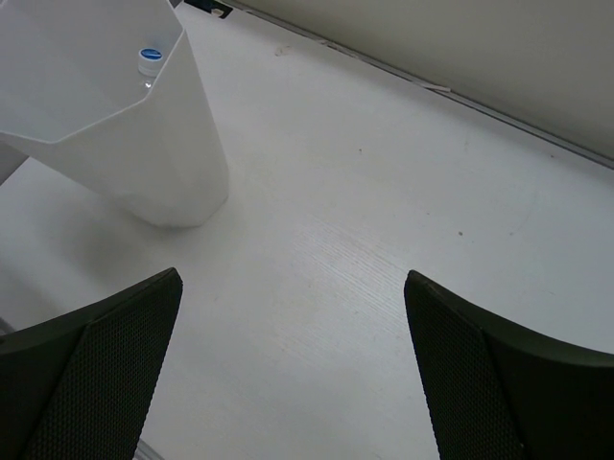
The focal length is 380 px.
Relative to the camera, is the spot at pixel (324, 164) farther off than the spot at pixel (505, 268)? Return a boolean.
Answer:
True
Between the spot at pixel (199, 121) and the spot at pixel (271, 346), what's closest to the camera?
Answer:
The spot at pixel (199, 121).
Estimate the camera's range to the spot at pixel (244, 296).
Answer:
55 cm.
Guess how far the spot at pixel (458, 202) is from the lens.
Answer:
58 cm.
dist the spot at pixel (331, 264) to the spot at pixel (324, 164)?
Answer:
17 cm.
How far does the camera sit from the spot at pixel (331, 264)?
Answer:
56 cm.
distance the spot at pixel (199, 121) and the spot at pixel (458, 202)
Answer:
39 cm.
